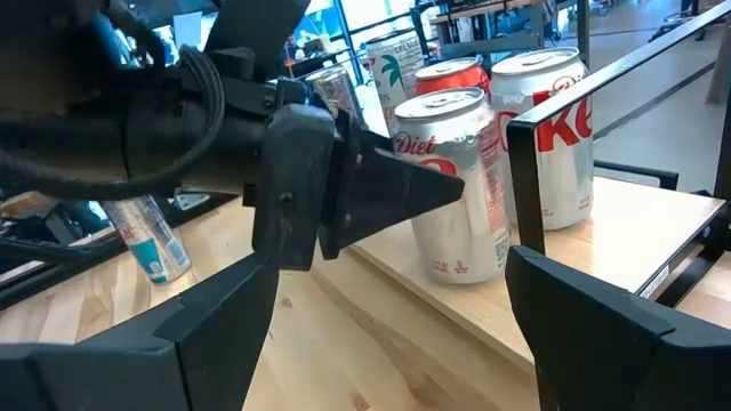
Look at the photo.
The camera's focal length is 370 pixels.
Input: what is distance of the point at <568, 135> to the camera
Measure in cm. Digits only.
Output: 24.1
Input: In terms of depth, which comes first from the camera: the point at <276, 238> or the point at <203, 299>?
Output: point at <203, 299>
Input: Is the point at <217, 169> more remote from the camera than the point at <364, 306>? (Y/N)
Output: N
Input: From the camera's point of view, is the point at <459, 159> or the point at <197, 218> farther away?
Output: point at <197, 218>
